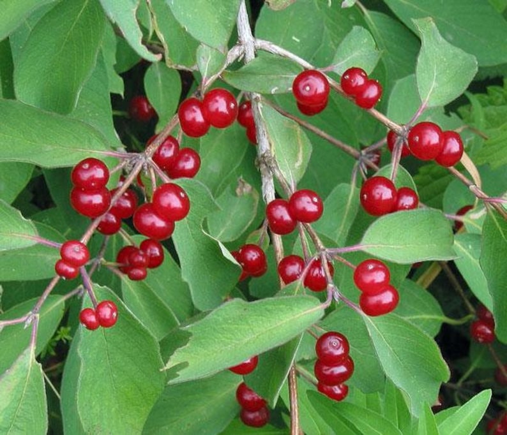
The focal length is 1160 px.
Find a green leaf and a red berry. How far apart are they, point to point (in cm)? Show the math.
Green leaf: pixel (241, 334), depth ≈ 22.5 cm
Red berry: pixel (152, 222), depth ≈ 23.9 cm
Gap in the image plane ≈ 2.8 cm
Depth gap = 23.9 − 22.5 = 1.4 cm
Straight-line distance = √(gap in the image plane² + depth gap²) = √(2.8² + 1.4²) = 3.1 cm
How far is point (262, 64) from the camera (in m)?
0.25
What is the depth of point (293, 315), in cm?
22.9
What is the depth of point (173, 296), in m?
0.31
